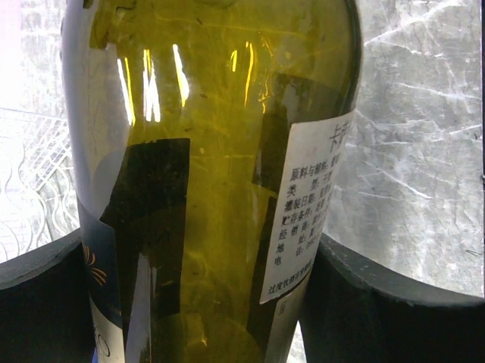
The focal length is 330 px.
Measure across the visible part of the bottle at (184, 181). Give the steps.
Real span ≈ 5.9 cm
Edge pixels: (76, 181), (332, 181)
Span in pixels = 332 - 76 = 256 px
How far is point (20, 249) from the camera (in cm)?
63.3
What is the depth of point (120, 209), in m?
0.07
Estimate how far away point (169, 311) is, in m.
0.07
